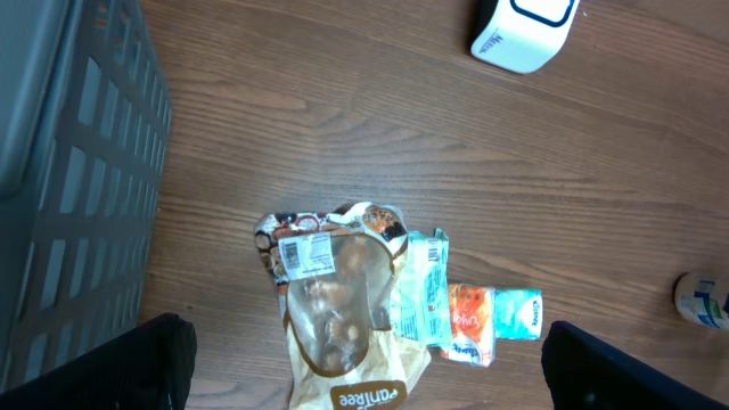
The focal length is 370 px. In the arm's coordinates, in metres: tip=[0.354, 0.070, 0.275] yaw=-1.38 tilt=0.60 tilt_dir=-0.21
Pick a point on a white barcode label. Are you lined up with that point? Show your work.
White barcode label: at (304, 251)
Spot straight below the gripper: (292, 267)
Gap right in the image ≈ 0.010 m
Gap up in the image ≈ 0.014 m
Image right, in the arm's axes = (cos(yaw), sin(yaw)) = (cos(-1.38), sin(-1.38)) = (0.190, -0.982)
Image up, in the arm's axes = (-sin(yaw), cos(yaw)) = (0.982, 0.190)
Move = gap right * image right + gap up * image up = 0.010 * (0.190, -0.982) + 0.014 * (0.982, 0.190) = (0.016, -0.007) m
New position = tip + move = (0.354, 0.070) + (0.016, -0.007) = (0.370, 0.063) m
Distance to move = sqrt(0.016^2 + (-0.007)^2) = 0.017 m
Lined up (within 0.02 m)? 0.017 < 0.02, so yes
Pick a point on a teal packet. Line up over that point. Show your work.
Teal packet: at (517, 309)
Spot straight below the gripper: (292, 267)
Gap right in the image ≈ 0.241 m
Gap up in the image ≈ -0.049 m
Image right, in the arm's axes = (cos(yaw), sin(yaw)) = (cos(-1.38), sin(-1.38)) = (0.190, -0.982)
Image up, in the arm's axes = (-sin(yaw), cos(yaw)) = (0.982, 0.190)
Move = gap right * image right + gap up * image up = 0.241 * (0.190, -0.982) + (-0.049) * (0.982, 0.190) = (-0.002, -0.246) m
New position = tip + move = (0.354, 0.070) + (-0.002, -0.246) = (0.352, -0.176) m
Distance to move = sqrt((-0.002)^2 + (-0.246)^2) = 0.246 m
Lined up to begin with (within 0.02 m)? 0.246 >= 0.02, so no
